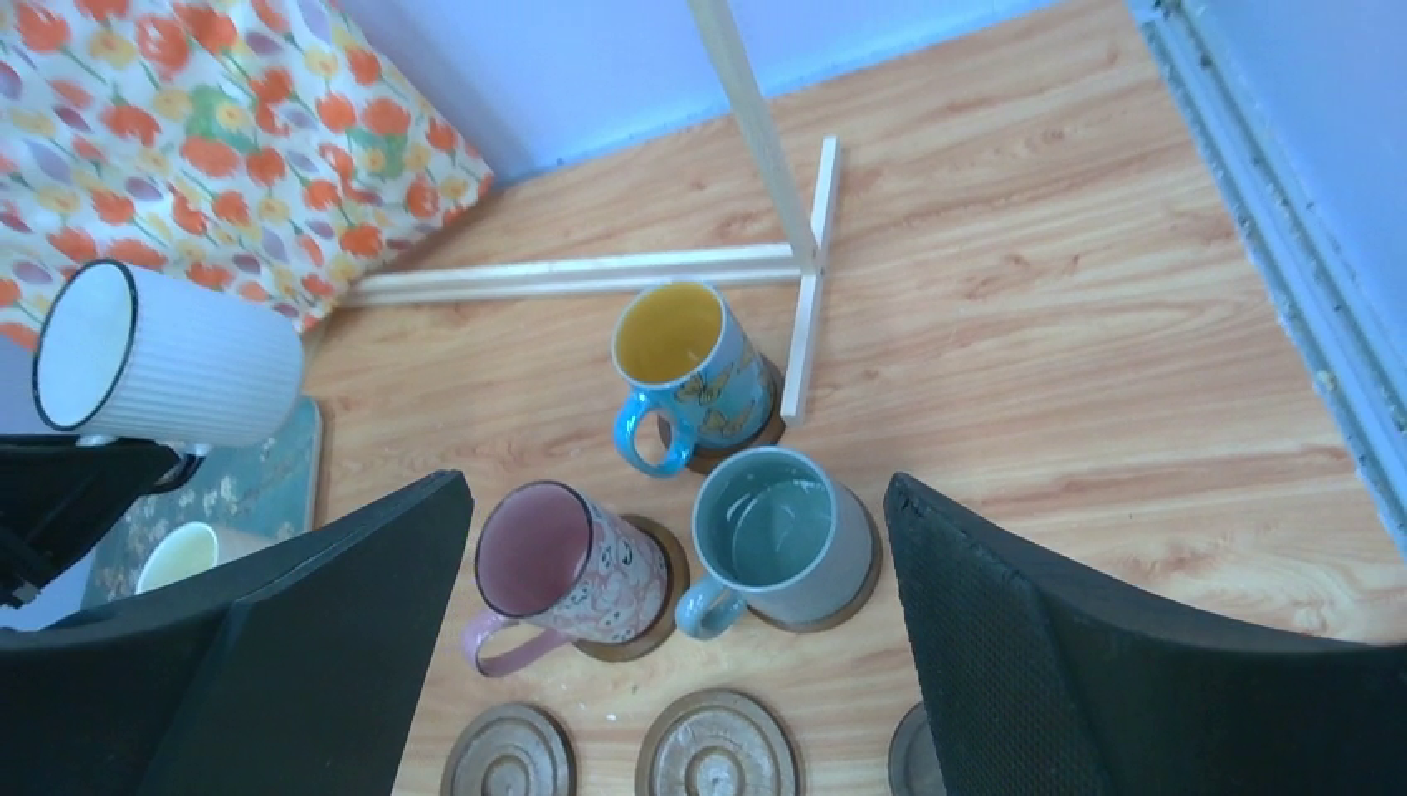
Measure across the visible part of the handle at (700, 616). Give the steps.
Actual span ≈ 3.8 cm
Opposite edges: (684, 633), (728, 589)
Span in the image = √((728 - 684)² + (633 - 589)²) = 62 px
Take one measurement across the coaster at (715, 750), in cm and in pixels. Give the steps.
Actual span ≈ 10.3 cm
Opposite edges: (642, 742), (792, 742)
Span in the image = 792 - 642 = 150 px
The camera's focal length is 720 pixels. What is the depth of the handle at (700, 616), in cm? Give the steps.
Distance from the camera = focal length × actual span / span in the image = 720 × 3.8 / 62 = 44.1 cm
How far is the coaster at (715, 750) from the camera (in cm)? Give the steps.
Distance from the camera = focal length × actual span / span in the image = 720 × 10.3 / 150 = 49.4 cm
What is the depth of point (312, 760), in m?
0.091
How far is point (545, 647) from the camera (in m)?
0.493
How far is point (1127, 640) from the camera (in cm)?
6.5
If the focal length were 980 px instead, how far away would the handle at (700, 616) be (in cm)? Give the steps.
Distance from the camera = focal length × actual span / span in the image = 980 × 3.8 / 62 = 60.1 cm
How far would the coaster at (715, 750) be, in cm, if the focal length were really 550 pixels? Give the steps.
Distance from the camera = focal length × actual span / span in the image = 550 × 10.3 / 150 = 37.8 cm
